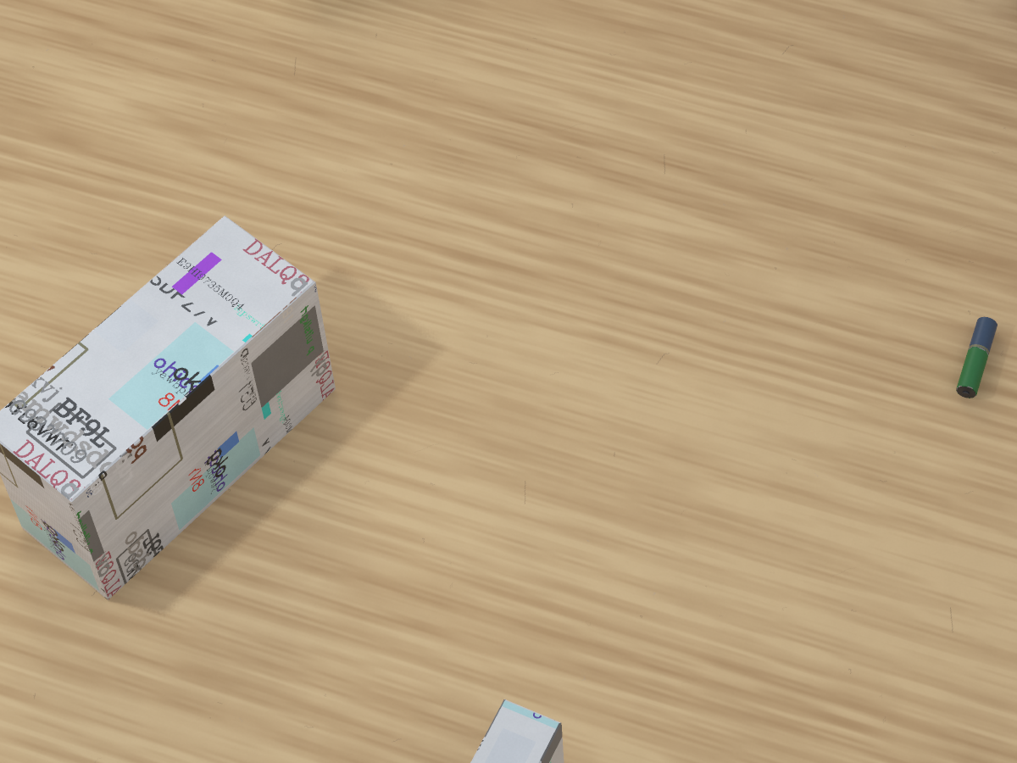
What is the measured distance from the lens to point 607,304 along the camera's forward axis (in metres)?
1.308

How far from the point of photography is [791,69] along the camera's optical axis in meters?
1.387

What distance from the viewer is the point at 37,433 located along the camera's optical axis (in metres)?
1.167

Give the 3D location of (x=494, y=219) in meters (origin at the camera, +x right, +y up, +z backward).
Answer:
(-0.007, 0.085, -1.340)

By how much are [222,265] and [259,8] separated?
26.3 cm

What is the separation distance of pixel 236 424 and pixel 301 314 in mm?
62

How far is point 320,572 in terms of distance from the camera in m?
1.229

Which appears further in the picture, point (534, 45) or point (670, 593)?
point (534, 45)

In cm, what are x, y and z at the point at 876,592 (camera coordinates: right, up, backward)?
(17.5, -10.0, -121.0)

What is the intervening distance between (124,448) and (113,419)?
0.056 feet

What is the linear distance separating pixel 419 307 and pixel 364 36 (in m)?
0.187

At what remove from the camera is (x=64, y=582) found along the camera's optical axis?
1.232m

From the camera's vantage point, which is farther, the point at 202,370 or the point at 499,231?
the point at 499,231

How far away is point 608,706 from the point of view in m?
1.183

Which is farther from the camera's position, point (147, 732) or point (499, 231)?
point (499, 231)

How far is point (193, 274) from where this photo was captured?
3.978ft

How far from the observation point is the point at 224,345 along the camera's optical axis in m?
1.189
